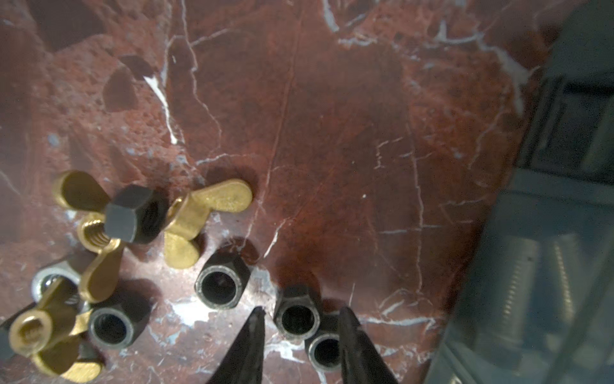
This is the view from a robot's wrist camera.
**I'm teleoperating. How do I nudge the gripper in its own frame to get to the small dark hex nut at (135, 212)? Measure in centimetres.**
left: 6.1 centimetres, up: 4.6 centimetres, forward: 0.5 centimetres

